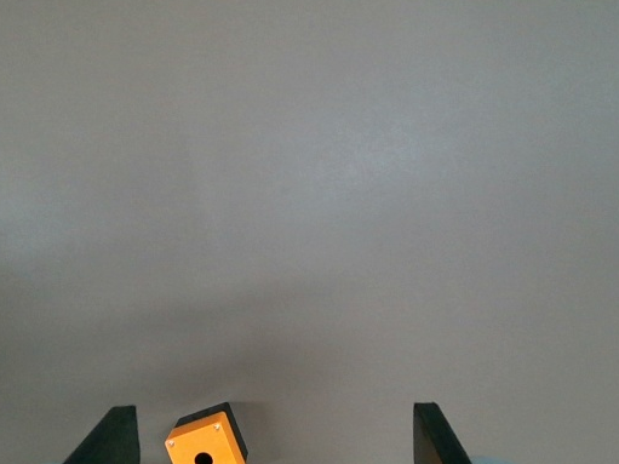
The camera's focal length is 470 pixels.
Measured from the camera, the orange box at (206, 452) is 54.7 centimeters away.
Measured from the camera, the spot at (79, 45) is 58.6 centimeters away.
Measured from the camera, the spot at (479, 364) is 60.7 centimeters away.
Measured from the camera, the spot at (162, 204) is 59.5 centimeters away.
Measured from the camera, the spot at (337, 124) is 59.3 centimeters away.
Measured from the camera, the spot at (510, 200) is 59.8 centimeters away.
